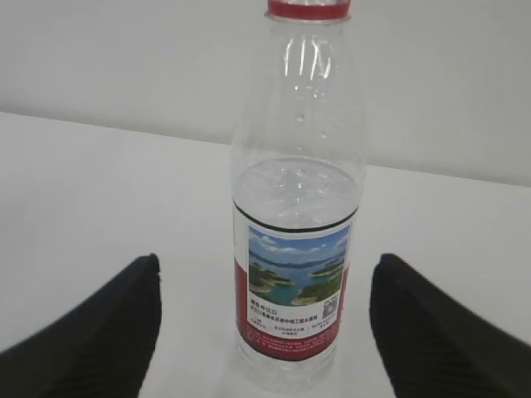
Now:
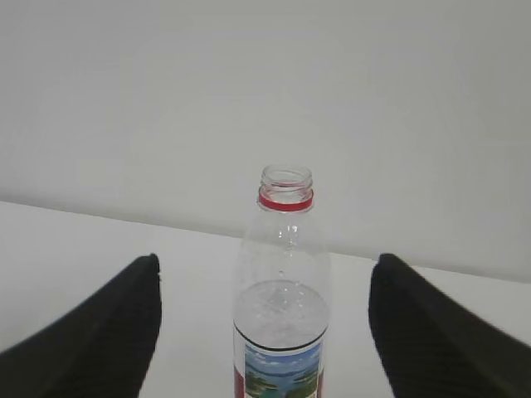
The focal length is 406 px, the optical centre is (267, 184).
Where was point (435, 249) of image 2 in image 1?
[468, 154]
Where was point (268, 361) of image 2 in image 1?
[280, 246]
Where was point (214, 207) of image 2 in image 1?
[213, 109]
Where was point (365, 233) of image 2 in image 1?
[388, 136]
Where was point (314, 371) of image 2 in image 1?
[339, 264]
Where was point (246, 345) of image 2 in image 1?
[251, 227]
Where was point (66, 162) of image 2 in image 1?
[41, 56]
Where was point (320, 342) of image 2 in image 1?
[349, 226]
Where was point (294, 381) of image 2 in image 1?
[314, 275]
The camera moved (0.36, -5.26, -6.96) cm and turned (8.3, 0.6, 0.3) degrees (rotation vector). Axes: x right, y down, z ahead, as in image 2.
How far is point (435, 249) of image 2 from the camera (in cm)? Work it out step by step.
Same point in image 1: (468, 154)
Lens distortion: small
With the camera's turn undone = (468, 154) rotated by (-8.3, -0.6, -0.3) degrees = (463, 212)
Shift in y = 212 - 249 = -37 px
Pixels from centre = 212 - 184 = 28 px
Depth = (focal length * move down - pixels from centre * move ahead) / shift = (406 * (-5.26) - 28 * (-6.96)) / (-37) = (-2135.56 - (-194.88)) / (-37) = -1940.68 / (-37) = 52.5 cm
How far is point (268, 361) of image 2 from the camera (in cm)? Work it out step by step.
Same point in image 1: (280, 246)
Lens distortion: small
With the camera's turn undone = (280, 246) rotated by (-8.3, -0.6, -0.3) degrees = (277, 308)
Shift in y = 308 - 361 = -53 px
Pixels from centre = 308 - 184 = 124 px
Depth = (focal length * move down - pixels from centre * move ahead) / shift = (406 * (-5.26) - 124 * (-6.96)) / (-53) = (-2135.56 - (-863.04)) / (-53) = -1272.52 / (-53) = 24.0 cm
